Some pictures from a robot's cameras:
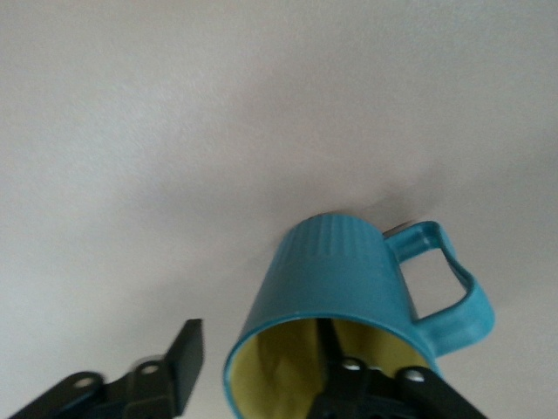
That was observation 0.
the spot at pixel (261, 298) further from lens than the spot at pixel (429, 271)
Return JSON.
{"estimate": false}
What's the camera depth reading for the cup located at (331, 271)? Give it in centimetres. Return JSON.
{"estimate_cm": 14.7}
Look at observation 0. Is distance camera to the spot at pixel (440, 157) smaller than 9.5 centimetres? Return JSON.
{"estimate": false}
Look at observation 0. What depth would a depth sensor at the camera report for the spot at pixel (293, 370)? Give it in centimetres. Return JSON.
{"estimate_cm": 17.0}
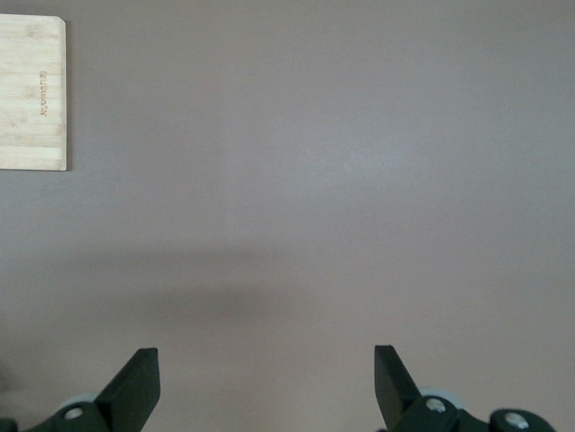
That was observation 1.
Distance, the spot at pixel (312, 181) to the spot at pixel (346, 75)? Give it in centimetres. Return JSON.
{"estimate_cm": 18.2}
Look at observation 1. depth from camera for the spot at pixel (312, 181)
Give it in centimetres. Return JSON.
{"estimate_cm": 60.3}
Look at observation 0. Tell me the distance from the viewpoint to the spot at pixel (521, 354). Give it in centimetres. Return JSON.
{"estimate_cm": 21.4}
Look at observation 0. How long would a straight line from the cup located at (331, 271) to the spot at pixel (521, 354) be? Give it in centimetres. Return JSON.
{"estimate_cm": 16.3}
